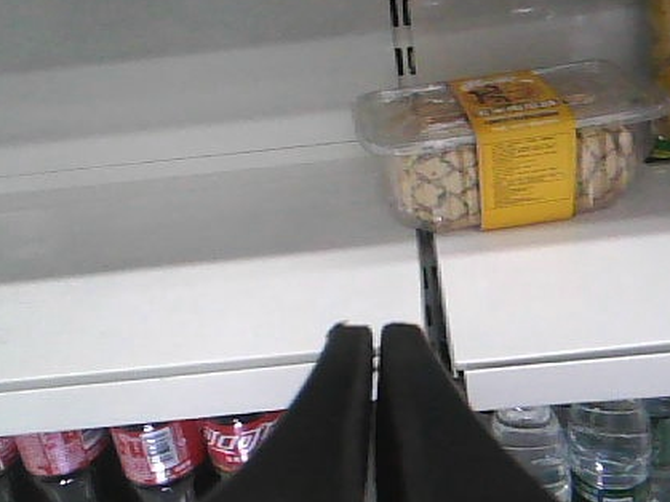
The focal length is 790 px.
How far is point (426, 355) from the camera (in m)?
0.105
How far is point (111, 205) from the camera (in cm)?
78.6
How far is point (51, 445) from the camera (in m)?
0.702
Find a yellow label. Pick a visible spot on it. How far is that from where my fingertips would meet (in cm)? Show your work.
Where the fingertips would meet: pixel (380, 381), depth: about 12.0 cm
Yellow label: pixel (522, 120), depth: about 58.7 cm
Ahead = object depth - fingertip depth = 58.7 - 12.0 = 46.7 cm
Right of the fingertips: about 10.5 cm
Down from the fingertips: about -7.7 cm
Total distance = sqrt(ahead^2 + right^2 + down^2) = sqrt(46.7^2 + 10.5^2 + (-7.7)^2) = 48.5 cm
